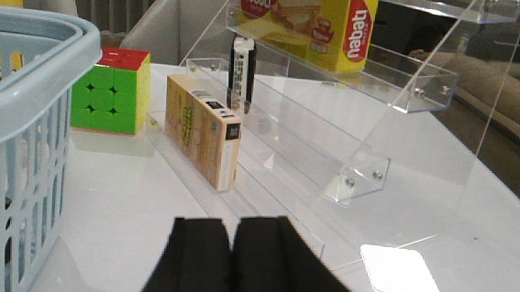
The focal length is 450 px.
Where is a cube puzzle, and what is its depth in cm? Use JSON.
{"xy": [112, 89], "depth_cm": 57.2}
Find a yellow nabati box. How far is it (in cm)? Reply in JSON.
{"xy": [309, 7], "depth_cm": 45.3}
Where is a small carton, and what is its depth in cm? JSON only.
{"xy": [201, 129], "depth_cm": 49.9}
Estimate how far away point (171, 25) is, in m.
1.04
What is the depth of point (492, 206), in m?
0.53
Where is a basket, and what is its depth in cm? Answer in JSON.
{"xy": [7, 103], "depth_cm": 20.4}
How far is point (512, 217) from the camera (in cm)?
51.2
